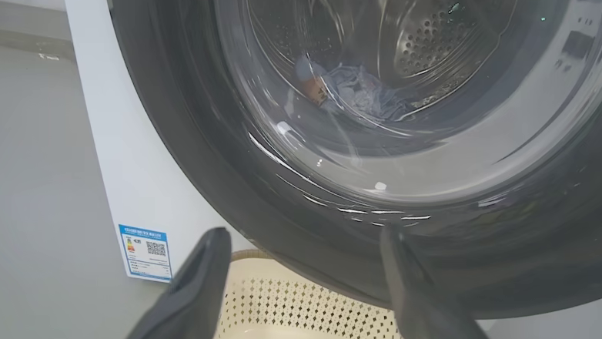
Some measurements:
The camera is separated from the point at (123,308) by 52.7cm.
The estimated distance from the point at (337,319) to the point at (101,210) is 43.0cm.
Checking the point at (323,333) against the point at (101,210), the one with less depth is the point at (323,333).
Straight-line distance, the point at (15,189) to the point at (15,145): 11.7cm.
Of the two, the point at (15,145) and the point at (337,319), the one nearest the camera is the point at (337,319).
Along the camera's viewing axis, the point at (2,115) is 77.5cm out.
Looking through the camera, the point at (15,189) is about 65.6cm away.
